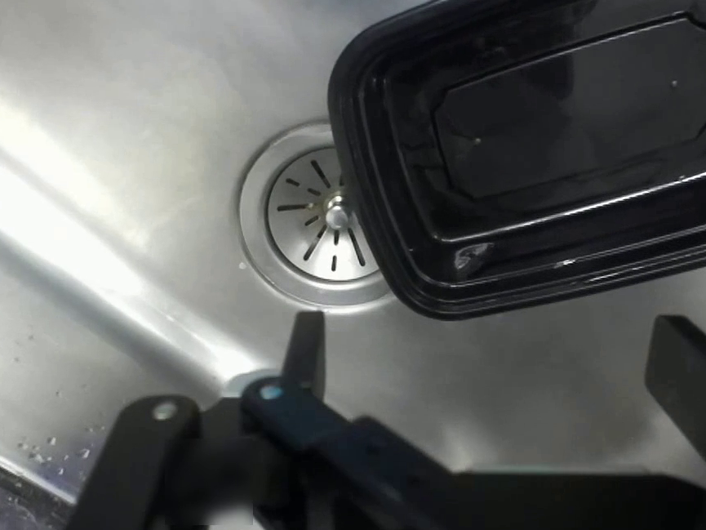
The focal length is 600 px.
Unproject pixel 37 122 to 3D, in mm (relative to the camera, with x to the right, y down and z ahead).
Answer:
(-163, -74, 318)

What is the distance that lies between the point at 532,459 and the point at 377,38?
0.965 feet

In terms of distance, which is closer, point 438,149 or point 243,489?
point 243,489

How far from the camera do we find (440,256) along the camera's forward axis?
31.6 centimetres

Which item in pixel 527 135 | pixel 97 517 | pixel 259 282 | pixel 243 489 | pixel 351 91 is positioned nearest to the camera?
pixel 97 517

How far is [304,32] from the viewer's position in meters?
0.290

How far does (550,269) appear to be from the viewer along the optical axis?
0.305 metres

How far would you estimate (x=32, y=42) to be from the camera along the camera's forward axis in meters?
0.300

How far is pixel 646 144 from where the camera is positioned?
29.8cm

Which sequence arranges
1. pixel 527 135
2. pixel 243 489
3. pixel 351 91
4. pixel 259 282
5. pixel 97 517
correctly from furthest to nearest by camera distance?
pixel 259 282 > pixel 527 135 > pixel 351 91 > pixel 243 489 > pixel 97 517

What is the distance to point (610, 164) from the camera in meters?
0.304

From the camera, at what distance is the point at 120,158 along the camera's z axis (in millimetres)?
325

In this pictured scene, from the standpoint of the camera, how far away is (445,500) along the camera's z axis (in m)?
0.079

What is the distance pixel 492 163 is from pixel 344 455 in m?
0.244

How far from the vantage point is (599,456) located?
0.397 metres

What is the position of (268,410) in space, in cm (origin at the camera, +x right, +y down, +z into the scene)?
(-1.5, 2.7, 11.0)

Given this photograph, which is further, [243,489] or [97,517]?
[243,489]

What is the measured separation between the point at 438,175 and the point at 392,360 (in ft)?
0.407

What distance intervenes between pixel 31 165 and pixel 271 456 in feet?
0.929

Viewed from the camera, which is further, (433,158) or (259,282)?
(259,282)

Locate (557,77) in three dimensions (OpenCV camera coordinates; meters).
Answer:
(0.099, -0.091, 0.286)

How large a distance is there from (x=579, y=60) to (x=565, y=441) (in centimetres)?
24.5

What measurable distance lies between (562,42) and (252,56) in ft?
0.490
